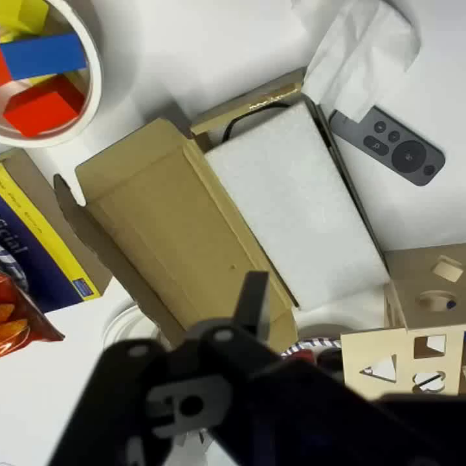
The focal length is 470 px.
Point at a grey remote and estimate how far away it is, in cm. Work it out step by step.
Pixel: (377, 134)
Edges: (375, 159), (398, 123)
Apparent size = √((398 − 375)² + (159 − 123)²) = 43 px
Real size ≈ 4.6 cm
Depth = focal length × real size ÷ apparent size = 470 × 4.6 ÷ 43 = 50.3 cm
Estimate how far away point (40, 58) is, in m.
0.403
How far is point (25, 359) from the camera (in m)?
0.683
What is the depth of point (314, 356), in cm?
66.3
